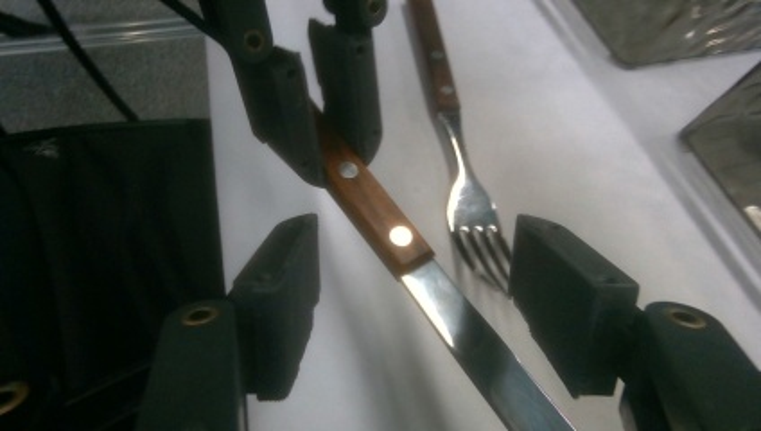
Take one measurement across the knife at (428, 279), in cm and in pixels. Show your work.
True size: about 1.1 cm
Opposite edges: (411, 294), (442, 269)
Size in pixels = sqrt((442 - 411)^2 + (294 - 269)^2) = 40 px
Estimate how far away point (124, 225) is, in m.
0.229
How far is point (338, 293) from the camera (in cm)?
15.6
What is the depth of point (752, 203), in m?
0.186
